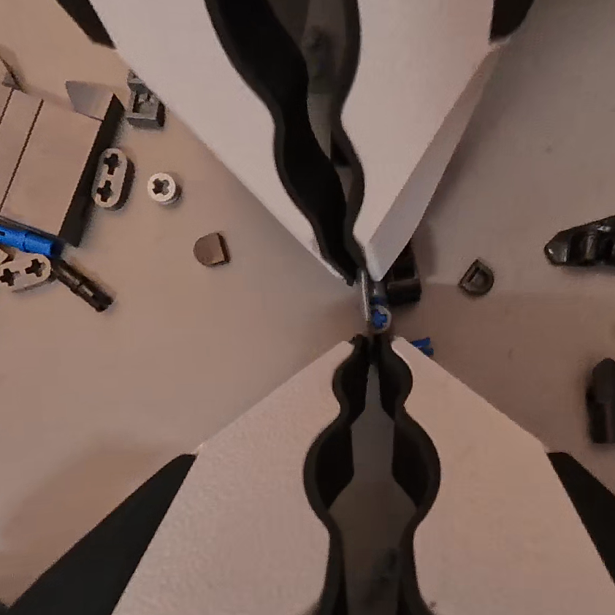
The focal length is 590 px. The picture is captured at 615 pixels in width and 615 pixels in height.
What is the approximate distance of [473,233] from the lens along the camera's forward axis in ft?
0.524

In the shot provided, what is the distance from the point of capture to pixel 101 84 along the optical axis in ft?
0.582

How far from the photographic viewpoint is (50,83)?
0.179m

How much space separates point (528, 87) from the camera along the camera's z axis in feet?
0.533

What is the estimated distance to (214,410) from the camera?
0.163 m

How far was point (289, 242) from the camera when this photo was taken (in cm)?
16.6

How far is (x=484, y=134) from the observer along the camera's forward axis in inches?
6.40

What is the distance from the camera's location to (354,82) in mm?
95
